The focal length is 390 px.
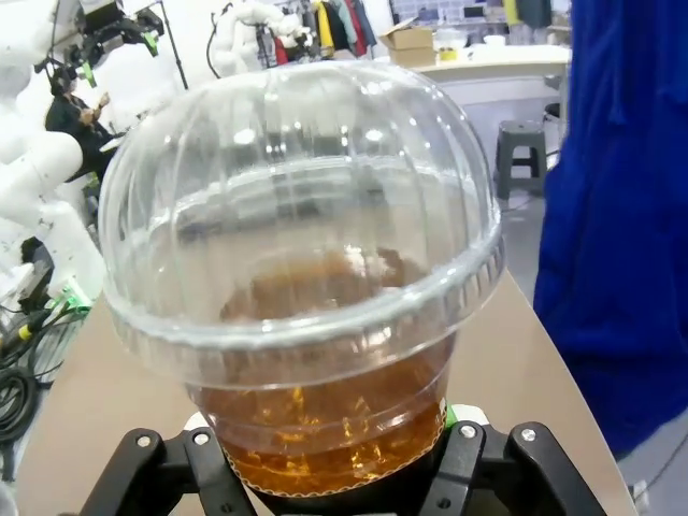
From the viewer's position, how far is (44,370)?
64.4 centimetres

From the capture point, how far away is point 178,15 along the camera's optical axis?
205.5 cm

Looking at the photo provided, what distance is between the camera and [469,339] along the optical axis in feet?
1.149

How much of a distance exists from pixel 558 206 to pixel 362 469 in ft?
1.309

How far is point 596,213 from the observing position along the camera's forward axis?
31.1 cm

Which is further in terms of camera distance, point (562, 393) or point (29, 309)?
point (29, 309)

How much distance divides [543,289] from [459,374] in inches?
7.78

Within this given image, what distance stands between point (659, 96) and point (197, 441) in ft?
1.175

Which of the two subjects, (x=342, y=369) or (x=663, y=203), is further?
(x=663, y=203)

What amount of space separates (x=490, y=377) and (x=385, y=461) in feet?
0.852

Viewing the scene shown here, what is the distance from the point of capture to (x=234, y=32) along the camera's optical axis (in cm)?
201.3

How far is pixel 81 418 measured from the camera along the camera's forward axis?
351 millimetres

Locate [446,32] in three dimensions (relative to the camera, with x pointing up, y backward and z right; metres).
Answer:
(1.226, -1.727, 0.531)

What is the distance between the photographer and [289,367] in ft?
0.226

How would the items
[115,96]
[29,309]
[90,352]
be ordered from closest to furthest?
[90,352] < [29,309] < [115,96]

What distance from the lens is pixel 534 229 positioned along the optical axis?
1.916 metres

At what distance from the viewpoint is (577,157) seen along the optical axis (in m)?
0.330

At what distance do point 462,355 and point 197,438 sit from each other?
28.4cm

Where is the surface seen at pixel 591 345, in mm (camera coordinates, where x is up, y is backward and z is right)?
(-83, -358, 267)

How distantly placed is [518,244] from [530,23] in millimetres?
4827

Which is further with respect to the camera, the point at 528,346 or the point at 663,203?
the point at 528,346

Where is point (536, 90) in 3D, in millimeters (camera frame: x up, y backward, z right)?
(2175, -4033, 2354)

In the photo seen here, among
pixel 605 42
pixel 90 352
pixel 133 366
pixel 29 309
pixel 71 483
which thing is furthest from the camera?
pixel 29 309
